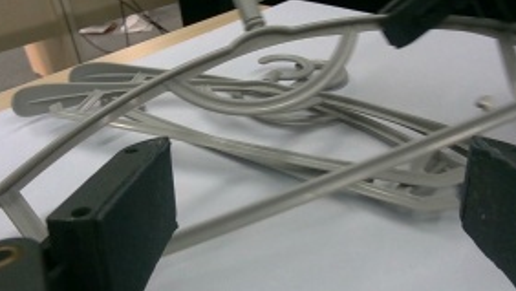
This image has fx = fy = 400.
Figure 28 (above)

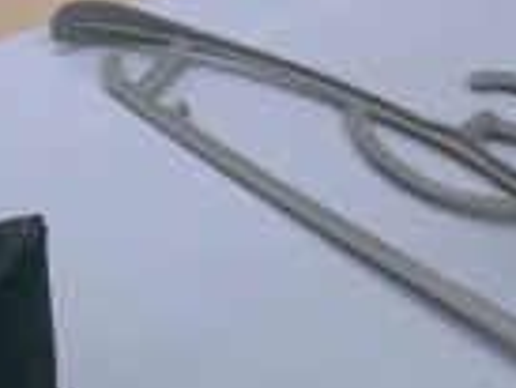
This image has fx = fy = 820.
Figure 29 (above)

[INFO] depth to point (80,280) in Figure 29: 32.7 centimeters
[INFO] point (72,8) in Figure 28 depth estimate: 150.9 centimeters
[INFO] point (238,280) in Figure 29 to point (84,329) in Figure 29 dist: 6.5 centimeters
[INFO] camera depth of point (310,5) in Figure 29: 52.2 centimeters
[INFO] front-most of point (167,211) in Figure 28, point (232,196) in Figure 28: point (167,211) in Figure 28
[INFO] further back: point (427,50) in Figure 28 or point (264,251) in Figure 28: point (427,50) in Figure 28
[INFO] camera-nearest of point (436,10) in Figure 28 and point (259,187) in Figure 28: point (436,10) in Figure 28
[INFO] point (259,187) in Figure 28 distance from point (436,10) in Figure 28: 16.6 centimeters
